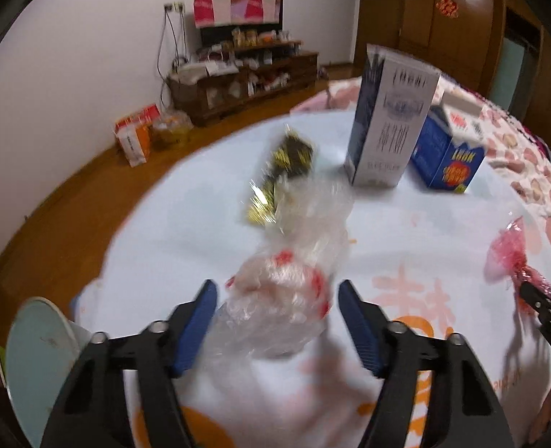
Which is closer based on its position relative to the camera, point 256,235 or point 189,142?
point 256,235

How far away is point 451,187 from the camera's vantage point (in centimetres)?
20.0

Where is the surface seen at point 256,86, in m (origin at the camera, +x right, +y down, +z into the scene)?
(-0.162, -1.162, 1.631)

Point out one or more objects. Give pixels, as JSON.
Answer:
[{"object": "clear plastic bag", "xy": [288, 279]}, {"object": "pale blue container", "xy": [35, 351]}]

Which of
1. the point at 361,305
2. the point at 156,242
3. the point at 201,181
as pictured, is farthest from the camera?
the point at 201,181

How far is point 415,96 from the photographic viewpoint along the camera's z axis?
12.8cm

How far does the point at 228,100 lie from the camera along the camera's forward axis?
1502mm

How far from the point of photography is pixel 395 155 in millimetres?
175

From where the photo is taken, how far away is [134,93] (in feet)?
4.090

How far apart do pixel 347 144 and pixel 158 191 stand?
214 millimetres

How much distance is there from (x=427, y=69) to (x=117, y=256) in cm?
29.0

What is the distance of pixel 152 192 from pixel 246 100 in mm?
1692

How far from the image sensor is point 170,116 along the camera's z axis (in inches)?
50.53

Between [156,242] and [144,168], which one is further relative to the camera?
[144,168]

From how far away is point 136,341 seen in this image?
0.199ft

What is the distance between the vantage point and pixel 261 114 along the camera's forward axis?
160.8cm

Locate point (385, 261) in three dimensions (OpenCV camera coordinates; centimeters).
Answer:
(8.4, 2.8, 15.4)

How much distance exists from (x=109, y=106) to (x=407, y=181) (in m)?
1.864
